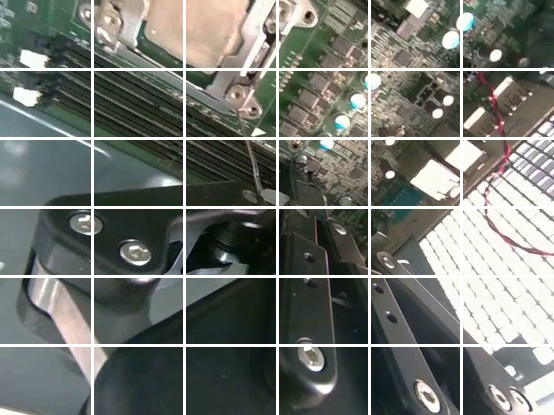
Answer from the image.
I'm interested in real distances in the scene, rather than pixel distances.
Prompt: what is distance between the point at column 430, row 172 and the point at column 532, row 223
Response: about 53 millimetres

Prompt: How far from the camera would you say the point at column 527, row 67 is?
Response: about 172 millimetres

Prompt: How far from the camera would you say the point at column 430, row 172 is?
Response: about 183 millimetres

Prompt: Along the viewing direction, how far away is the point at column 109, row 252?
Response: about 66 millimetres

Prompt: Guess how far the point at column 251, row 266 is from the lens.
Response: about 113 millimetres

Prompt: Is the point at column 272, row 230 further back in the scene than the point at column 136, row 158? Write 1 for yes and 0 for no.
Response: 0

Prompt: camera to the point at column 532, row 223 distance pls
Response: about 145 millimetres

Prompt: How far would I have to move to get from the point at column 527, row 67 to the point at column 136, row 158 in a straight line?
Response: about 221 millimetres

